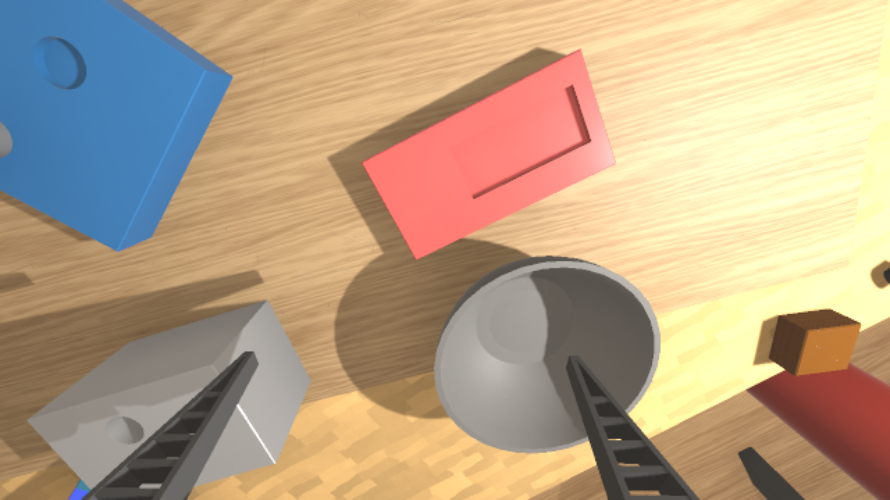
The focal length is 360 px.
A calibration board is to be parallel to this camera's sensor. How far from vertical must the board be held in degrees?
roughly 70 degrees
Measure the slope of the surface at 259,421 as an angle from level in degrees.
roughly 89 degrees
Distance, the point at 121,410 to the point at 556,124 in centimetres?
roughly 22.5 centimeters
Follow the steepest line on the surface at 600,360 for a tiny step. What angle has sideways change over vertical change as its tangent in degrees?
roughly 31 degrees
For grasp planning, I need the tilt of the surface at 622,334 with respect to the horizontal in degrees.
roughly 65 degrees
